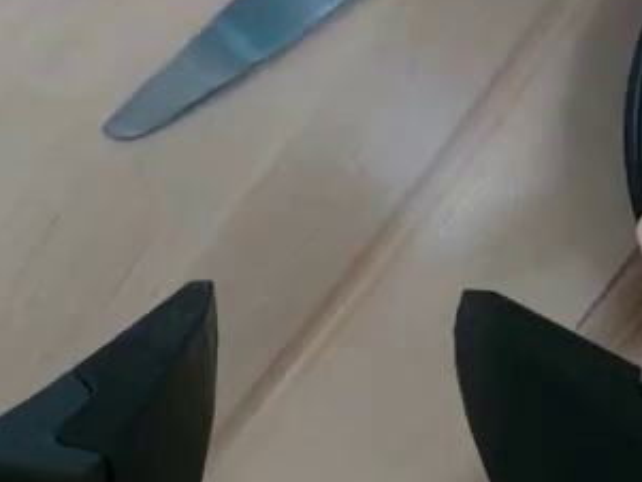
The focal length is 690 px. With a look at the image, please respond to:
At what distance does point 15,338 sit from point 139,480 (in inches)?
4.76

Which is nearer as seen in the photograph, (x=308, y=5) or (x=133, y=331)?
(x=133, y=331)

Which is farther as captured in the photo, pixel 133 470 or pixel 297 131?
pixel 297 131

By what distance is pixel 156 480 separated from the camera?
2.83 inches

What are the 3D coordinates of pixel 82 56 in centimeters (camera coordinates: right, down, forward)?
(-5.9, -4.6, 16.5)

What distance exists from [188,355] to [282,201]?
9.5 centimetres

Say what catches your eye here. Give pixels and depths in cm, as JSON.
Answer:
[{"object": "knife", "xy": [269, 15], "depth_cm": 16.8}]

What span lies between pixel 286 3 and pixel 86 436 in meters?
0.13

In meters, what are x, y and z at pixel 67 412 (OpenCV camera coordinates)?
(-0.024, 0.016, 0.064)

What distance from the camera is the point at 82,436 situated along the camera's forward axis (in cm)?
6.1

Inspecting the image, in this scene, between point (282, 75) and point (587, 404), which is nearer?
point (587, 404)

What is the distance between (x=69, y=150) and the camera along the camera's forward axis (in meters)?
0.17

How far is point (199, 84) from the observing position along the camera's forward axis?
0.553 feet

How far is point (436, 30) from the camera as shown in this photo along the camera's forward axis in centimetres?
17.3

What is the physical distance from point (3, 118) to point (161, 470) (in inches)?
4.83

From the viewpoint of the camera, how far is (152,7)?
165 mm

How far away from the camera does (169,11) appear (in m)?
0.17

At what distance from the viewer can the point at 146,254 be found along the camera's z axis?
0.17 metres
